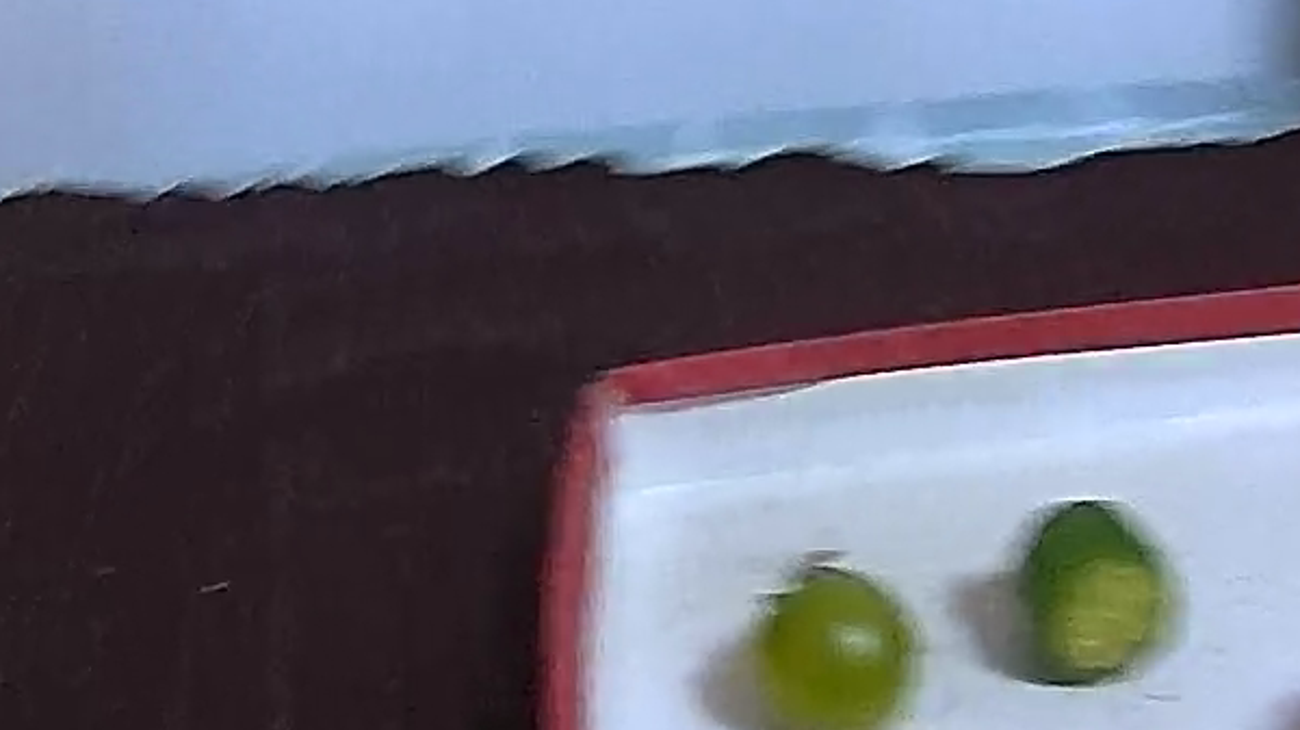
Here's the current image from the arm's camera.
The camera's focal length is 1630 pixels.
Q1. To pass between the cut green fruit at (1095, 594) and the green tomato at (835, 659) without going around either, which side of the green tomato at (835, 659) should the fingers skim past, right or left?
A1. right

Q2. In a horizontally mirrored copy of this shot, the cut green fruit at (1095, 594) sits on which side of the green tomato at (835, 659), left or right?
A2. left

